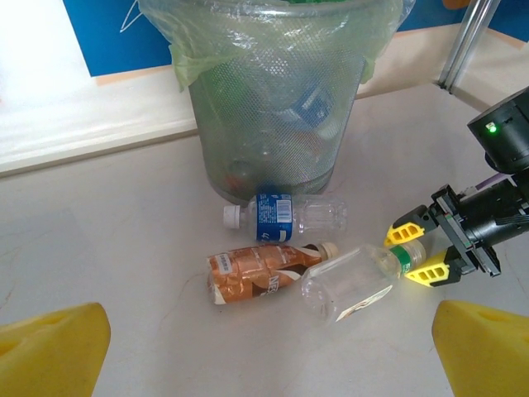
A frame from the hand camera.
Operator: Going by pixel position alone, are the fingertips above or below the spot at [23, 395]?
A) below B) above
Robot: B
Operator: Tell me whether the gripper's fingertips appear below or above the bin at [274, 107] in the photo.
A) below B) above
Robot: A
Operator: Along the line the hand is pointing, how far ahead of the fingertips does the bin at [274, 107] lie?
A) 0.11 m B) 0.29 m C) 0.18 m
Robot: B
